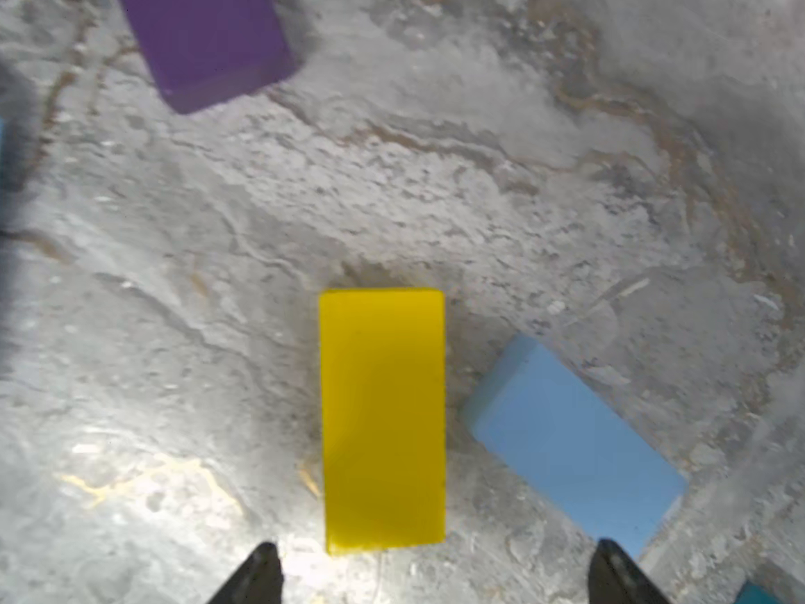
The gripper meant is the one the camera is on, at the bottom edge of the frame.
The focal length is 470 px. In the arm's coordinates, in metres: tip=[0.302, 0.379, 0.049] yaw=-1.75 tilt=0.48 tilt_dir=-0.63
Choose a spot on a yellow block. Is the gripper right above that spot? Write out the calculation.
Yellow block: at (385, 456)
Spot straight below the gripper: (427, 524)
Offset right in the image: about -0.010 m
Offset up in the image: about 0.016 m
Image right, in the arm's axes = (cos(yaw), sin(yaw)) = (cos(-1.75), sin(-1.75)) = (-0.178, -0.984)
Image up, in the arm's axes = (-sin(yaw), cos(yaw)) = (0.984, -0.178)
Move = offset right * image right + offset up * image up = -0.010 * (-0.178, -0.984) + 0.016 * (0.984, -0.178) = (0.018, 0.007) m
Goal = tip + move = (0.302, 0.379) + (0.018, 0.007) = (0.320, 0.386) m
Distance to move = sqrt(0.018^2 + 0.007^2) = 0.019 m
Lined up (within 0.02 m)? 0.019 < 0.02, so yes
